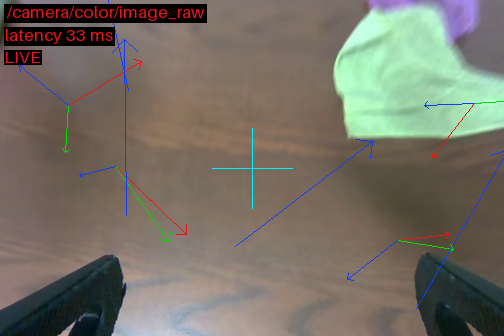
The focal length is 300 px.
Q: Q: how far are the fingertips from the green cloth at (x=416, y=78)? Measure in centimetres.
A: 42.5
